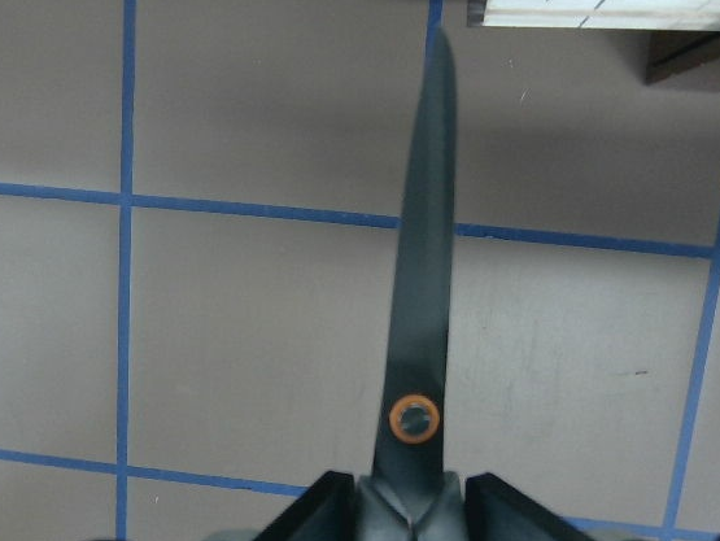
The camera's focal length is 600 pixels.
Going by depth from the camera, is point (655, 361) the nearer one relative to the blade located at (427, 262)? no
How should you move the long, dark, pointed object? Slowly, keeping its tip away from people.
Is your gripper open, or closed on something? Closed on something.
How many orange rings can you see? There is one orange ring.
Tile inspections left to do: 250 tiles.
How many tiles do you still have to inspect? You still have 250 tiles to inspect, so I have 250 tiles left to do.
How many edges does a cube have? Twelve edges
